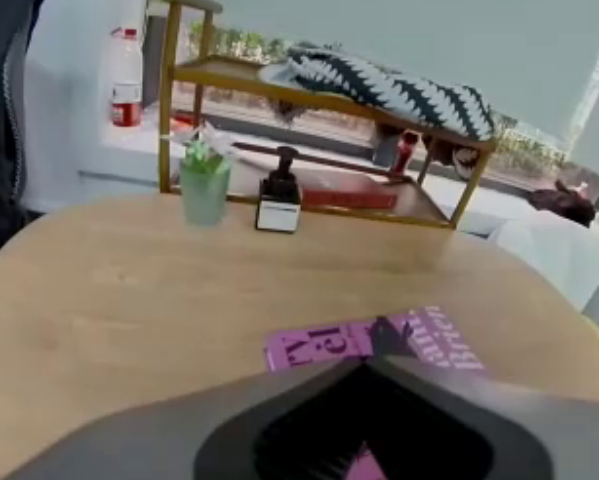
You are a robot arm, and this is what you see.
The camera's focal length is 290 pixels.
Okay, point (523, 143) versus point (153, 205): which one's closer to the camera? point (153, 205)
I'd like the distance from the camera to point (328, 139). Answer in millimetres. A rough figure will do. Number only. 1075
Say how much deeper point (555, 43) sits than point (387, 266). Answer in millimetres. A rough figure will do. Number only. 239
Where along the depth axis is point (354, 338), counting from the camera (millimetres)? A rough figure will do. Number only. 307
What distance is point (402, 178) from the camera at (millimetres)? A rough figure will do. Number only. 853
